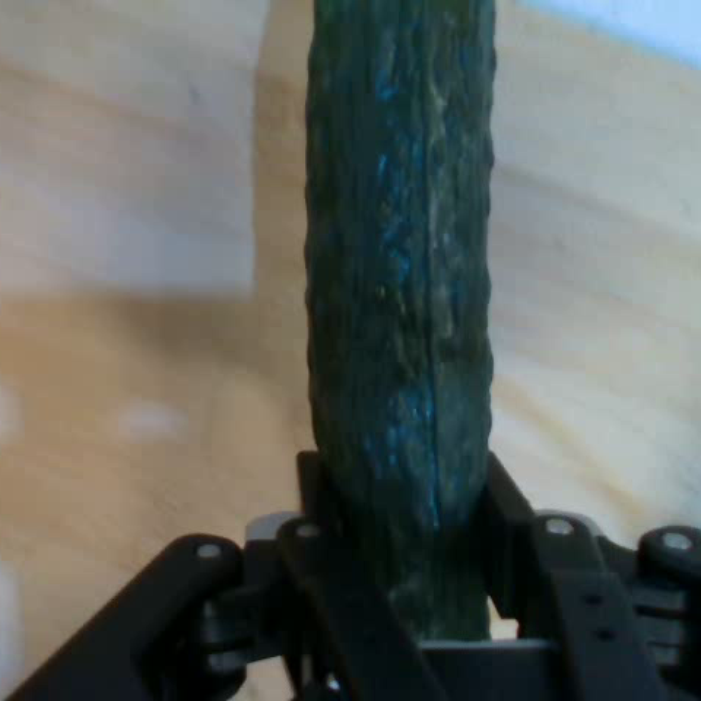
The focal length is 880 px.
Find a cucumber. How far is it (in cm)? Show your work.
Position in the image: (402, 69)
Endpoints: (308, 318), (486, 320)
Size in the image = sqrt((486 - 308)^2 + (320 - 318)^2) = 178 px
True size: about 3.1 cm
Depth = focal length * true size / size in the image = 880 * 3.1 / 178 = 15.3 cm
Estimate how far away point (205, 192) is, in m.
0.255
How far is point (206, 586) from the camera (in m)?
0.127
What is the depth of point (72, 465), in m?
0.248
